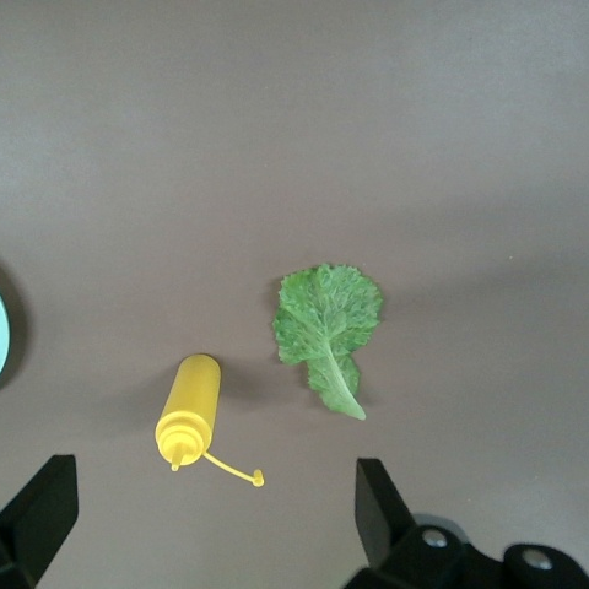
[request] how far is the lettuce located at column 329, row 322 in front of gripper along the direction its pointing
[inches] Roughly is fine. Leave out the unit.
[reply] 13
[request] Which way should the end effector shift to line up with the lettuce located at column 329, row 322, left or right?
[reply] right
